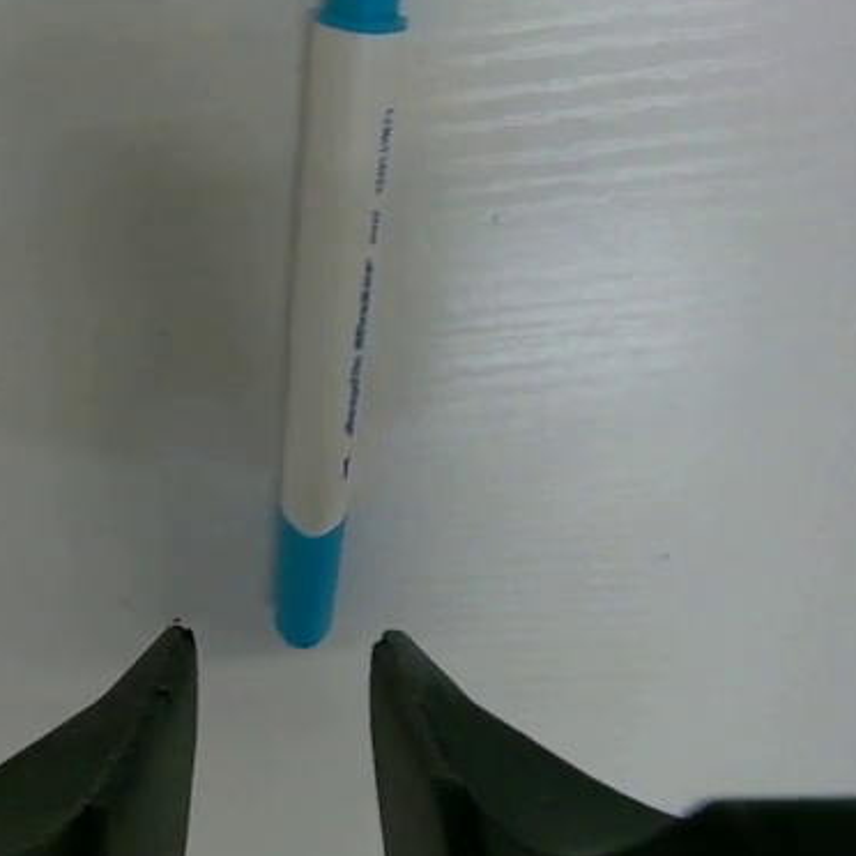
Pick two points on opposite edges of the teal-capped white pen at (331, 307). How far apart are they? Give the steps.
True size ≈ 1.4 cm
Edges: (288, 304), (371, 311)
Size in the image = √((371 - 288)² + (311 - 304)²) = 83 px
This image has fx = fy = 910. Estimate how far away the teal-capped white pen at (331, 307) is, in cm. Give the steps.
Distance = focal length · true size / size in the image = 910 · 1.4 / 83 = 15.3 cm
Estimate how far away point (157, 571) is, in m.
0.191
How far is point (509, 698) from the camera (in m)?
0.211
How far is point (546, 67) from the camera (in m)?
0.134
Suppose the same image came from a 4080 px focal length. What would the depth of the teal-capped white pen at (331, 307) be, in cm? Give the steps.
Distance = focal length · true size / size in the image = 4080 · 1.4 / 83 = 68.8 cm
